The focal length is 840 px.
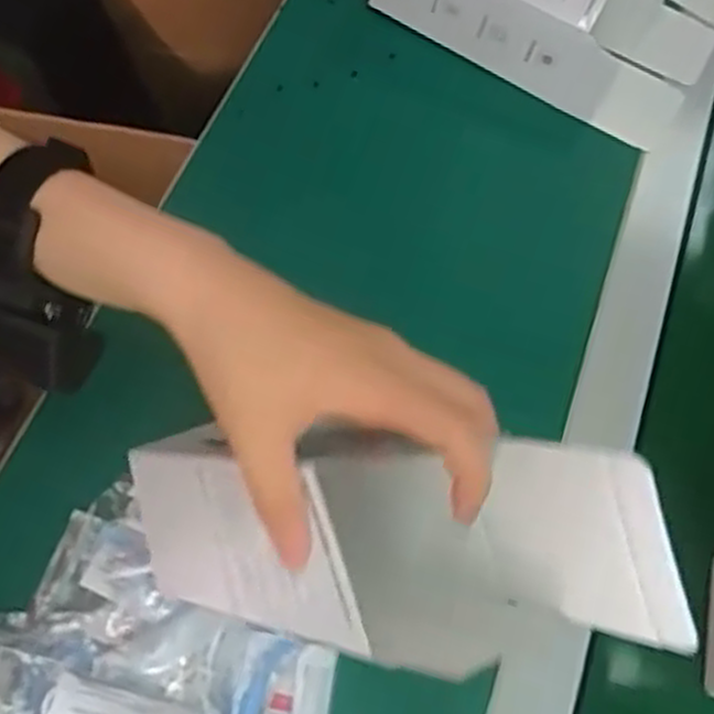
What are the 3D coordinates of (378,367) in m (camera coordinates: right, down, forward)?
(0.008, 0.002, 0.308)

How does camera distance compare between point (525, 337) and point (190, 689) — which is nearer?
point (190, 689)

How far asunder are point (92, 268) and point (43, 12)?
80.9 centimetres

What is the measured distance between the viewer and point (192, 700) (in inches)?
17.76

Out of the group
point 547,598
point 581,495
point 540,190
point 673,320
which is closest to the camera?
point 581,495

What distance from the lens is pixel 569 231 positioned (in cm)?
58.3

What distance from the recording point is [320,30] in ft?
2.065

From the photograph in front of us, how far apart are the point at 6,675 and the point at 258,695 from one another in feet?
0.406

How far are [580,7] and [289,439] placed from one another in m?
0.420

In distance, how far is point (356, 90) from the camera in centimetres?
61.2

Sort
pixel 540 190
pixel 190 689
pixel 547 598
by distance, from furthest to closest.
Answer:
pixel 540 190
pixel 190 689
pixel 547 598

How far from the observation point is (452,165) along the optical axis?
596 millimetres

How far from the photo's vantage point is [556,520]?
1.058ft

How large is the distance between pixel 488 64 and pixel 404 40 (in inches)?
2.70

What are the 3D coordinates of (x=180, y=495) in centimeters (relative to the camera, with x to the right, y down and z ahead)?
(-8.1, 6.0, 40.1)

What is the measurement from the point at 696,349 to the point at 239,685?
2.157ft

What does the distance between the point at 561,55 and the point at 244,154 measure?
0.244 meters

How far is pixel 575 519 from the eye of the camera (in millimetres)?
315

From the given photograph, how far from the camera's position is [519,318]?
0.620 meters

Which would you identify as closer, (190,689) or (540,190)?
(190,689)

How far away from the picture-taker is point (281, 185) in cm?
62.7

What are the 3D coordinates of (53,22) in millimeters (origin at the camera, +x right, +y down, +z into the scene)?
(-377, -415, 988)

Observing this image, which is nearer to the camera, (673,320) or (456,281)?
(456,281)
